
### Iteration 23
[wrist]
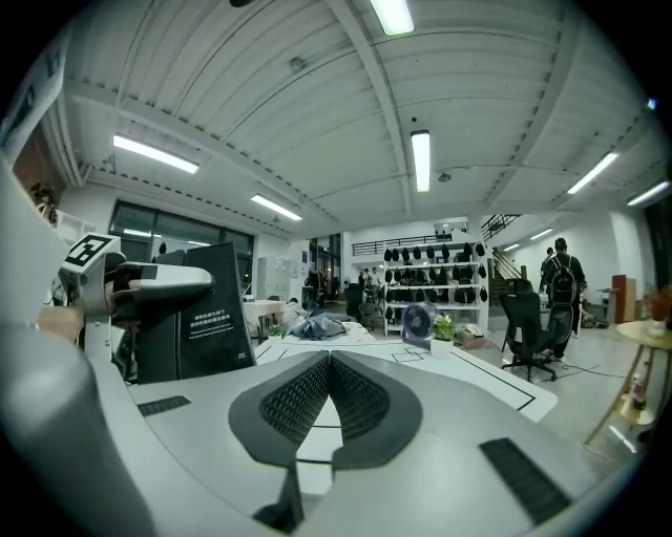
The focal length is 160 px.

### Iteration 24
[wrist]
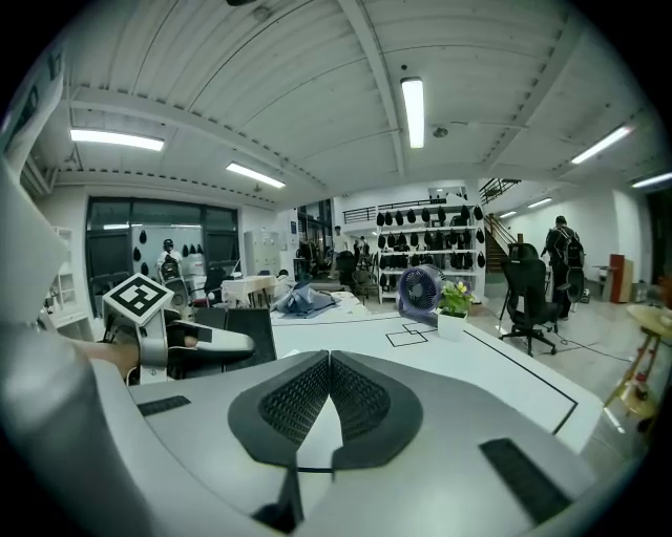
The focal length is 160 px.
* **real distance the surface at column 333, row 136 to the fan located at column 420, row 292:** 276 cm
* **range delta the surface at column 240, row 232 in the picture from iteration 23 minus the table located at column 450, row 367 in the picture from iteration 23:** 381 cm
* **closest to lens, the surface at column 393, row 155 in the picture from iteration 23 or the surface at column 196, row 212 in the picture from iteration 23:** the surface at column 393, row 155 in the picture from iteration 23
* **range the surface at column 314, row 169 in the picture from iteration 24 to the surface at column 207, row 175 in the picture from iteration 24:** 227 cm
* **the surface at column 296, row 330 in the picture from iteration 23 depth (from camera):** 117 cm
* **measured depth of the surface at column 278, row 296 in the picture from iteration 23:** 438 cm
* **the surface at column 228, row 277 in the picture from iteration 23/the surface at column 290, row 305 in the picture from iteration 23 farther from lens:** the surface at column 290, row 305 in the picture from iteration 23
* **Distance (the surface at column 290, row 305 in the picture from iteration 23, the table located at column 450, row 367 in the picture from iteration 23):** 310 cm
